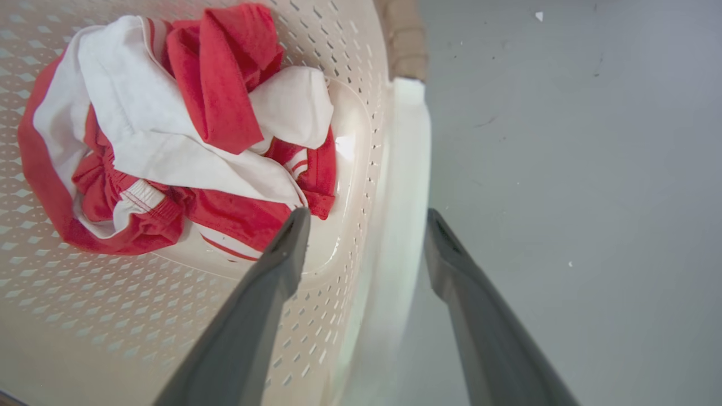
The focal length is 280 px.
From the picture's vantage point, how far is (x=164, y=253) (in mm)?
254

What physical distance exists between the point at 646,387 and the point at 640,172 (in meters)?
0.194

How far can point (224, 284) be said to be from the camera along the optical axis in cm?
24.3

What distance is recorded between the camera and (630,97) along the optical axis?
206 mm

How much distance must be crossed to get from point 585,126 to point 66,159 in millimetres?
401

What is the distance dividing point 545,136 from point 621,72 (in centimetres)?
7.3

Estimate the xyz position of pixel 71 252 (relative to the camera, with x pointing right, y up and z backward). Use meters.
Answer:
(-0.237, -0.043, -0.223)

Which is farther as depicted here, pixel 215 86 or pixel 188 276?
pixel 188 276

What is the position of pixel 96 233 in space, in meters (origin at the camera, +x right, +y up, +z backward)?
(-0.211, -0.026, -0.219)

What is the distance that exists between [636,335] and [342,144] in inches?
11.81

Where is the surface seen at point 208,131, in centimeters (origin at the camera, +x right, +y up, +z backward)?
(-9.7, 4.5, -17.9)

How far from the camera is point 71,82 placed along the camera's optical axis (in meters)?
0.187

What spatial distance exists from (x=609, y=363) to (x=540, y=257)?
11.7cm

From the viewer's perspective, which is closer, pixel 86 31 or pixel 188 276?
pixel 86 31

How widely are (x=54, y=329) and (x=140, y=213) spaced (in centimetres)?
9.3

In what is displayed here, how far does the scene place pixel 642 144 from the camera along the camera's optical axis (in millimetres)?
209

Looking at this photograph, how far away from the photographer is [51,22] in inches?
7.29

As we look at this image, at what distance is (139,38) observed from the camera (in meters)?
0.172

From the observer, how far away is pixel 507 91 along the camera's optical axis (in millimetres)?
216

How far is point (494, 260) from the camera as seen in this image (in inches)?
9.24
